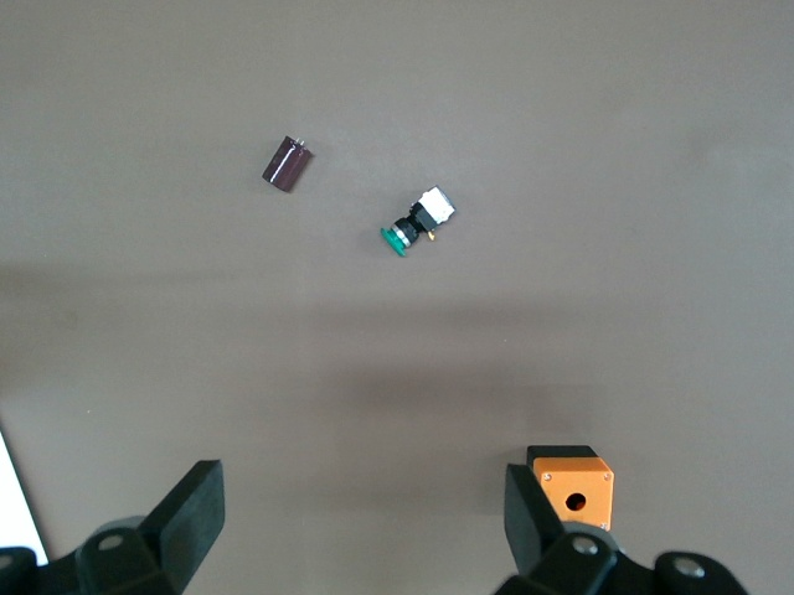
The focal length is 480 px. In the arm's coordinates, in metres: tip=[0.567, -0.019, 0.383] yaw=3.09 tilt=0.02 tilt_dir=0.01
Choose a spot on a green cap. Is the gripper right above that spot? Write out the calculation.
Green cap: at (390, 236)
Where the gripper would land: (394, 312)
Gap right in the picture ≈ -0.002 m
Gap up in the picture ≈ 0.086 m
Picture right, in the arm's axes = (cos(yaw), sin(yaw)) = (cos(3.09), sin(3.09)) = (-0.999, 0.052)
Picture up, in the arm's axes = (-sin(yaw), cos(yaw)) = (-0.052, -0.999)
Move = gap right * picture right + gap up * picture up = -0.002 * (-0.999, 0.052) + 0.086 * (-0.052, -0.999) = (-0.002, -0.086) m
Goal = tip + move = (0.567, -0.019) + (-0.002, -0.086) = (0.565, -0.105) m
Length of the move = sqrt((-0.002)^2 + (-0.086)^2) = 0.086 m
Lined up (within 0.02 m)? 0.086 >= 0.02, so no
